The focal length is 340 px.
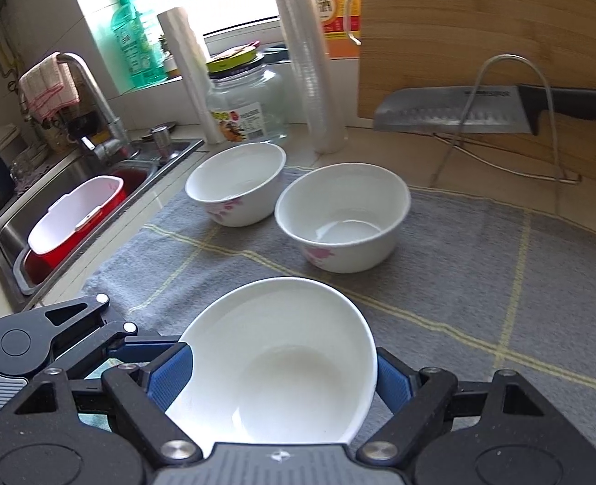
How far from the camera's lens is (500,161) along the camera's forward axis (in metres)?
0.348

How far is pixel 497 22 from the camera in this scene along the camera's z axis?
0.236m

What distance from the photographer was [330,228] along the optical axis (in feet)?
1.045

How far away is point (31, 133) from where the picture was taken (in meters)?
1.041

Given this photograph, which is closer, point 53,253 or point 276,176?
point 276,176

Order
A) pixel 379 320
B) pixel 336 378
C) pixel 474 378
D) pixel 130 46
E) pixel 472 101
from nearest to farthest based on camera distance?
pixel 336 378
pixel 474 378
pixel 379 320
pixel 472 101
pixel 130 46

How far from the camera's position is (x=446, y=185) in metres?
0.339

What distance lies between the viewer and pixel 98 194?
577 millimetres

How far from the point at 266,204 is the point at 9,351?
0.850 ft

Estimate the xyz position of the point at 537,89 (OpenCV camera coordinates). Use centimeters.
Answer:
(21.4, -14.0, 22.6)

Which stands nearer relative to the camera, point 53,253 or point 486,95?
point 486,95

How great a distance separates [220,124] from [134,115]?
454mm

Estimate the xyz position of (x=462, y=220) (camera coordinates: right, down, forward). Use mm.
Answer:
(155, -23, 296)

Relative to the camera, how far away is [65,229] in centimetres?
55.4

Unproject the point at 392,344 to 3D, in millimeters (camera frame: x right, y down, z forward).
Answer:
(66, 70, 225)

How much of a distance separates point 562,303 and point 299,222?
0.237 m

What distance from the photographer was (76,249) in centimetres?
41.4

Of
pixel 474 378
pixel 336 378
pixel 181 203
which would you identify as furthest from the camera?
pixel 181 203

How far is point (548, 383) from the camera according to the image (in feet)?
0.557

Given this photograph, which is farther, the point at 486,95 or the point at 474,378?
the point at 486,95

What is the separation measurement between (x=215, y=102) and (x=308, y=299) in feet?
1.246

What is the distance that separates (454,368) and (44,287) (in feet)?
1.609

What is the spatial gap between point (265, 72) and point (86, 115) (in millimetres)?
684
